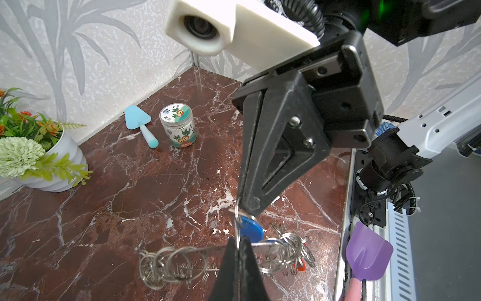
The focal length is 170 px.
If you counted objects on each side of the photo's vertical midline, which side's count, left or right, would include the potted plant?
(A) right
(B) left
(B) left
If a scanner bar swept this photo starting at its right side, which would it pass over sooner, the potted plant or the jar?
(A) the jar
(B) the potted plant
(A) the jar
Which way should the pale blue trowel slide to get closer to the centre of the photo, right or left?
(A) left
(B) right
(B) right
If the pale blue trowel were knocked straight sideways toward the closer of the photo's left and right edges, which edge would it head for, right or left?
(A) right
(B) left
(B) left
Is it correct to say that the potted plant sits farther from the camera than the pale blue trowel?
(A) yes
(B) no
(B) no
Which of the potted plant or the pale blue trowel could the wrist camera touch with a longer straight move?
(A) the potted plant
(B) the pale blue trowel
(B) the pale blue trowel
